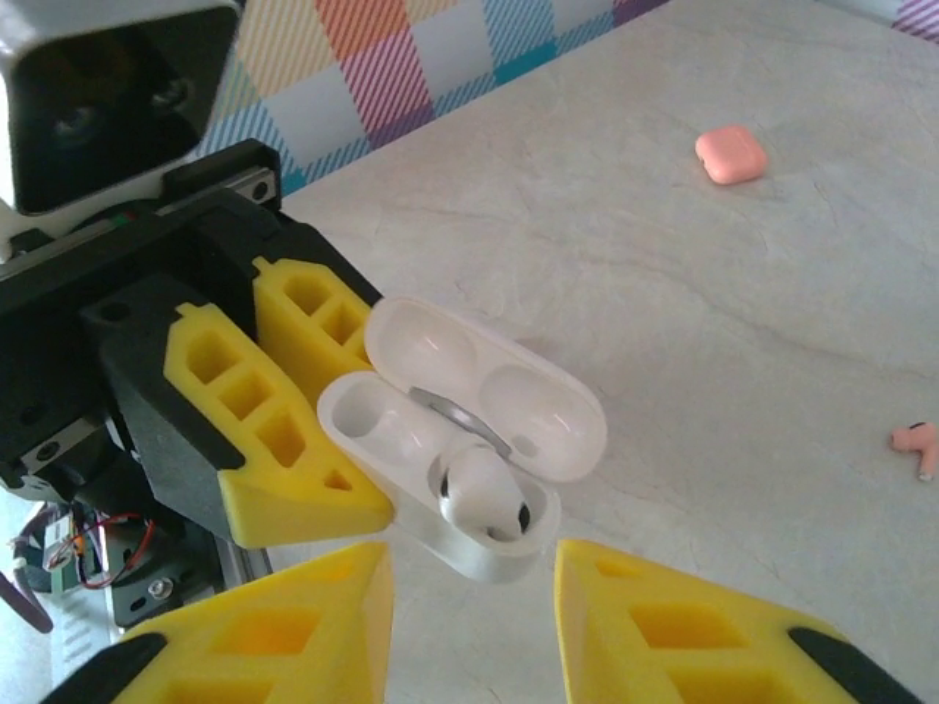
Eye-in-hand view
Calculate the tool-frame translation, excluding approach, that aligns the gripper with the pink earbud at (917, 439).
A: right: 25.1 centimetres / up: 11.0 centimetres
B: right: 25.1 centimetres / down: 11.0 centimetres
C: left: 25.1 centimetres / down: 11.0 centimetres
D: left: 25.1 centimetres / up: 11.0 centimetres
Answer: B
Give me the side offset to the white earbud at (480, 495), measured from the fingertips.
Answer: Right: 0.2 centimetres.
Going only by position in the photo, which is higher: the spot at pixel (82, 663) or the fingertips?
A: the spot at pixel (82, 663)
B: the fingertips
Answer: B
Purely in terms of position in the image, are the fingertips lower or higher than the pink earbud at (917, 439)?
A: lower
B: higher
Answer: A
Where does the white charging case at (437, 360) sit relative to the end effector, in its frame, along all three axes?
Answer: Left: 0.7 centimetres / up: 1.2 centimetres / forward: 5.1 centimetres.
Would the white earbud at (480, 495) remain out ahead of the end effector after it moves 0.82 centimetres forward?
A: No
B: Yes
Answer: B
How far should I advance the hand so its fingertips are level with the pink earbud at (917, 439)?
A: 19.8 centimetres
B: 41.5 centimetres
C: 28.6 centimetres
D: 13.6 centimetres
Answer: A
